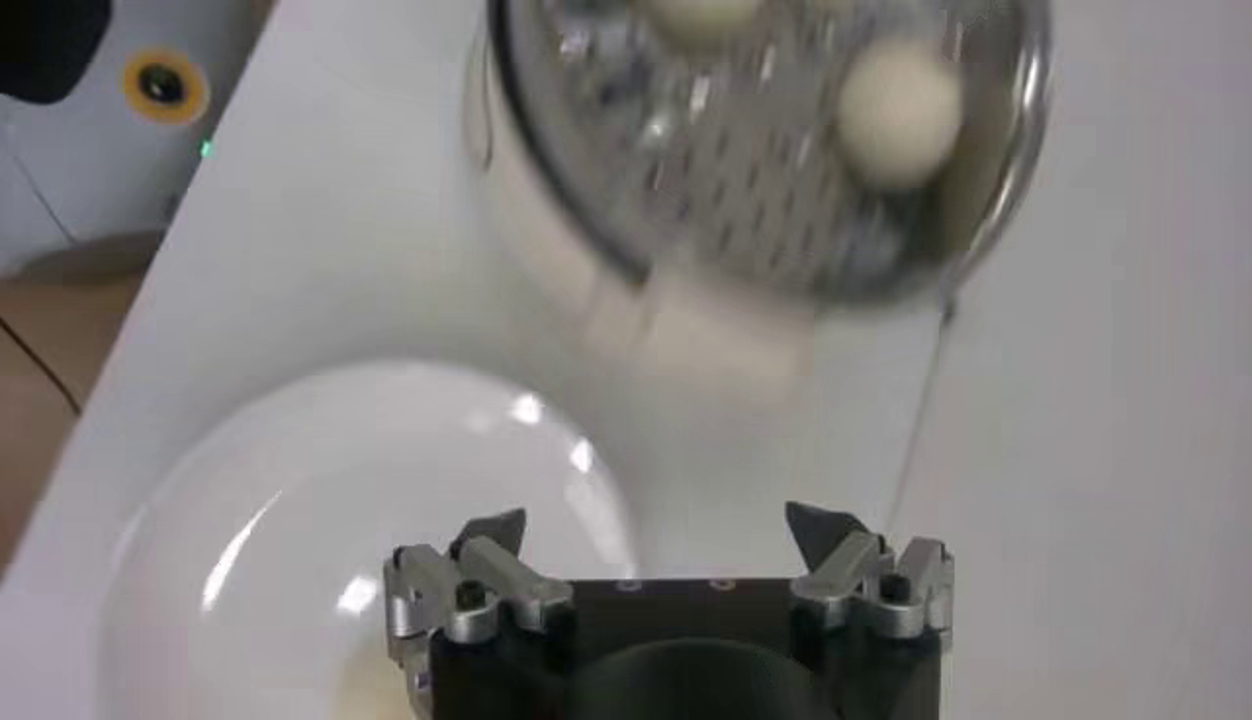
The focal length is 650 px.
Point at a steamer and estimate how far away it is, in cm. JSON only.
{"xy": [761, 135], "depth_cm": 36.1}
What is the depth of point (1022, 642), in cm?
47.5
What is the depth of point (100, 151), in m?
0.766
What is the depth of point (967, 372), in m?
0.617
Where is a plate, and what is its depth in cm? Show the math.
Pixel: (294, 529)
Edges: (134, 540), (632, 540)
Span in pixels = 632 - 134 = 498 px
Physical span ≈ 29.3 cm
Depth = focal length * physical span / span in pixels = 650 * 29.3 / 498 = 38.2 cm
